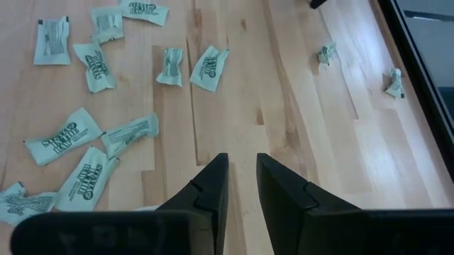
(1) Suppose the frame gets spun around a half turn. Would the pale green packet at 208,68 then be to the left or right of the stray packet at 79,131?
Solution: Left
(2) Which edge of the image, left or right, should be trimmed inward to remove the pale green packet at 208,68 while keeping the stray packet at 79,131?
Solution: Right
